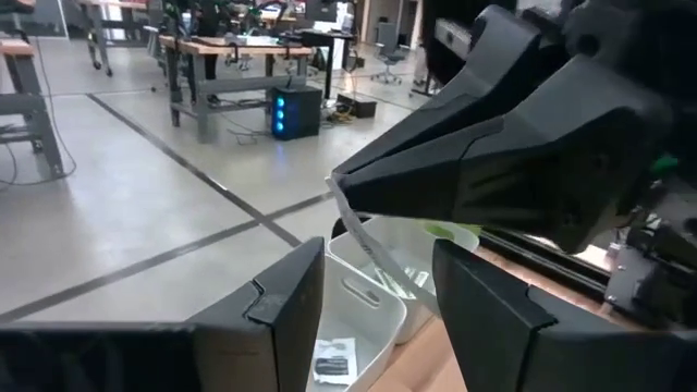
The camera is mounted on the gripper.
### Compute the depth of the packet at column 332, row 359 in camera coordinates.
About 0.38 m.

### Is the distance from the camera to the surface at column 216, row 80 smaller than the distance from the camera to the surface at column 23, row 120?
No.

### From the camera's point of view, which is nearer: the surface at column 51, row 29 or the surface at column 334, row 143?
The surface at column 334, row 143.

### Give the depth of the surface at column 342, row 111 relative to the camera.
About 4.64 m.

